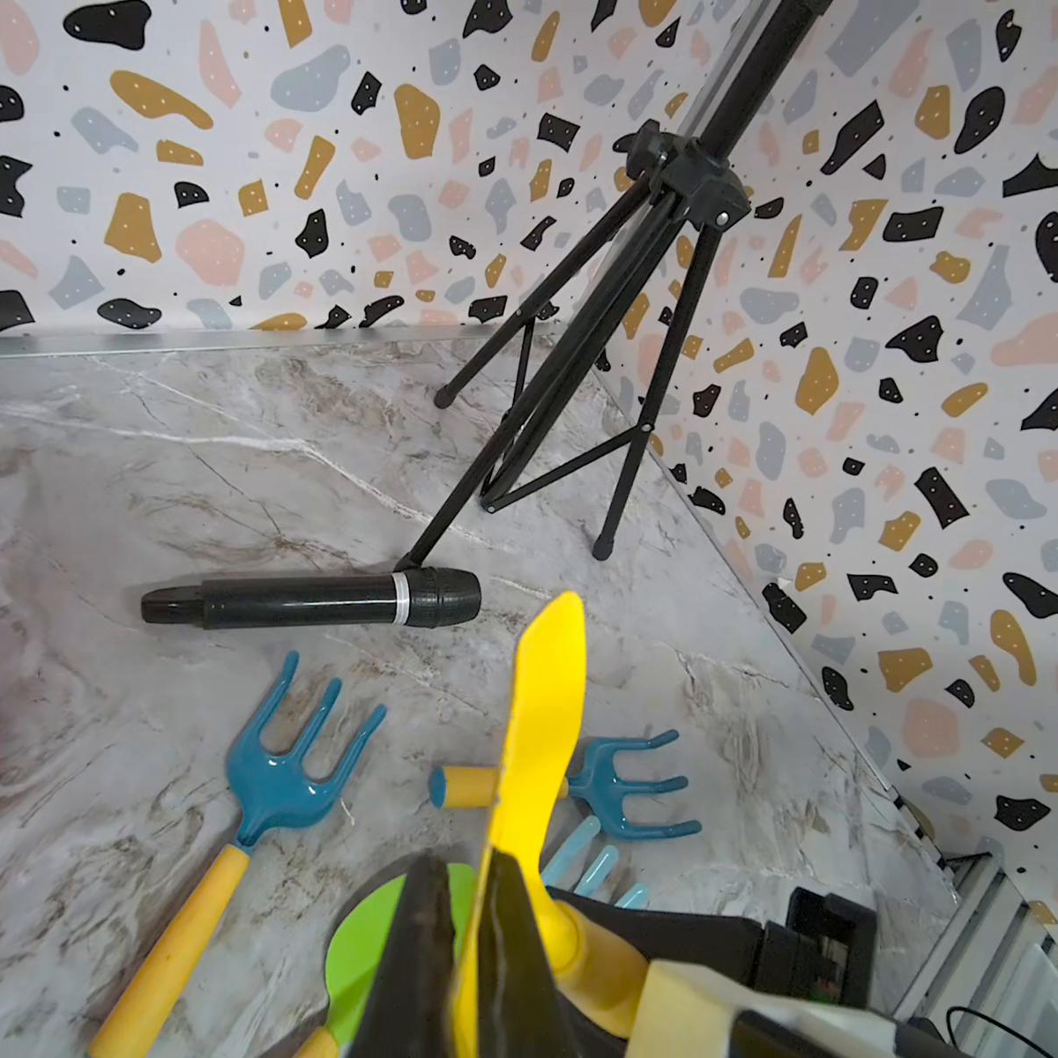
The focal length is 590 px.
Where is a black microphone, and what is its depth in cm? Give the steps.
Pixel: (434, 597)
Opposite edges: (141, 600), (480, 597)
Apparent size = √((480 − 141)² + (600 − 597)²) = 339 px
Real size ≈ 23.1 cm
Distance from the camera = focal length × real size ÷ apparent size = 590 × 23.1 ÷ 339 = 40.2 cm
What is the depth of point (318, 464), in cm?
51.2
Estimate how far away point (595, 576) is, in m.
0.575
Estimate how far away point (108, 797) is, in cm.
33.6
